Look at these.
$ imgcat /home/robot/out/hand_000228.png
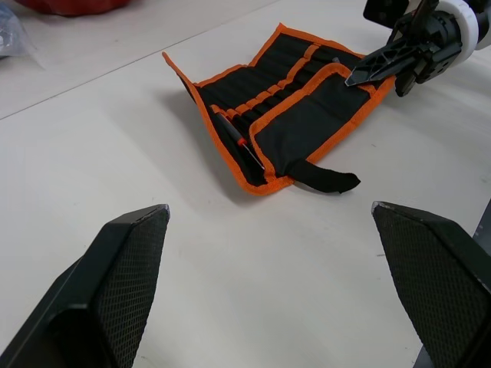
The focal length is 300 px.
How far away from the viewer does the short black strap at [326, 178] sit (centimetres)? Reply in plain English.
From the viewpoint of this photo, the short black strap at [326, 178] is 24.8 cm away.

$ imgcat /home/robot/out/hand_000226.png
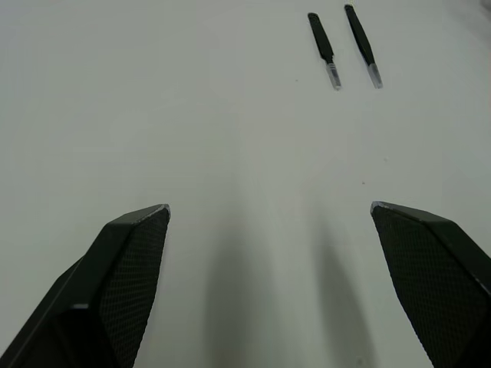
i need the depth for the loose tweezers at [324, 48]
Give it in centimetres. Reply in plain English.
The distance between the lens and the loose tweezers at [324, 48] is 22.1 cm.

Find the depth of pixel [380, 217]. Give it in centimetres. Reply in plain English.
From the look of it, pixel [380, 217] is 9.7 cm from the camera.

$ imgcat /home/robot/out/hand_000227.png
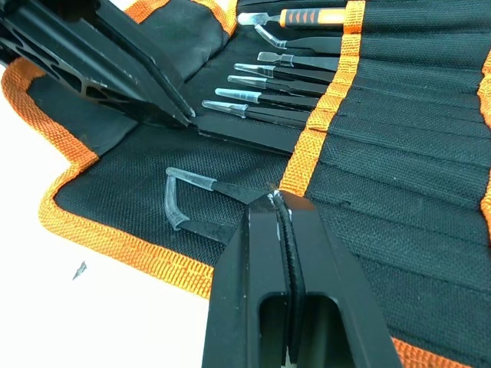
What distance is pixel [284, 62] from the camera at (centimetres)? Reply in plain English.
From where the picture was taken, pixel [284, 62] is about 18.1 cm away.

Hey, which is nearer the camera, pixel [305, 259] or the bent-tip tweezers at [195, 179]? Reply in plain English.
Comparing pixel [305, 259] and the bent-tip tweezers at [195, 179], the smaller distance from the camera belongs to pixel [305, 259].

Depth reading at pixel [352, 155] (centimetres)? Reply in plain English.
Pixel [352, 155] is at a depth of 12.2 cm.

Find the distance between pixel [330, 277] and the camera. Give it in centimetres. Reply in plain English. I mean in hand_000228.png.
The picture puts pixel [330, 277] at a depth of 19.5 cm.

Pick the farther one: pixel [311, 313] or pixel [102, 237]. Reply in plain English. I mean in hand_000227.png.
Between pixel [102, 237] and pixel [311, 313], the one that lies farther from the camera is pixel [102, 237].

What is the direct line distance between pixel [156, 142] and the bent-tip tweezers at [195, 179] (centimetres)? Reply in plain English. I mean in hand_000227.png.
The estimated distance from the bent-tip tweezers at [195, 179] to pixel [156, 142] is 3.2 cm.

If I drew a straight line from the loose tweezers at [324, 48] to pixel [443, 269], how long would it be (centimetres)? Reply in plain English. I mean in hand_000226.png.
From the loose tweezers at [324, 48] to pixel [443, 269] it is 19.6 cm.

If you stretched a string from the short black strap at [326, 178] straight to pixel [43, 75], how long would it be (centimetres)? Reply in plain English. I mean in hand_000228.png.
The vector from the short black strap at [326, 178] to pixel [43, 75] has a length of 33.9 cm.

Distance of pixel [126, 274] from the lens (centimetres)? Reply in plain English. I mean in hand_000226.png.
Looking through the camera, pixel [126, 274] is about 6.6 cm away.

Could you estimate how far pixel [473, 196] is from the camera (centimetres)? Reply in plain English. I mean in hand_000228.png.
In camera coordinates, pixel [473, 196] has a depth of 24.3 cm.

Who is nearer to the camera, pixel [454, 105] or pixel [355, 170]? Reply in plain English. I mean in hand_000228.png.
Measured from the camera, the closer of pixel [454, 105] and pixel [355, 170] is pixel [355, 170].

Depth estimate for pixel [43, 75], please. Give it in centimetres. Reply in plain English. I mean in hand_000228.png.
Pixel [43, 75] has a depth from the camera of 34.7 cm.

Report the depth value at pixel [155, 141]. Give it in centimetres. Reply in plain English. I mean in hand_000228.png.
The distance between the lens and pixel [155, 141] is 27.5 cm.

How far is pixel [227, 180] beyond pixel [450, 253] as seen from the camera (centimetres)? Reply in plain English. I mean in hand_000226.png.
The front-to-back separation from pixel [450, 253] back to pixel [227, 180] is 8.4 cm.

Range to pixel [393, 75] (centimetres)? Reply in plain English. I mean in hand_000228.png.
Pixel [393, 75] is at a depth of 29.3 cm.

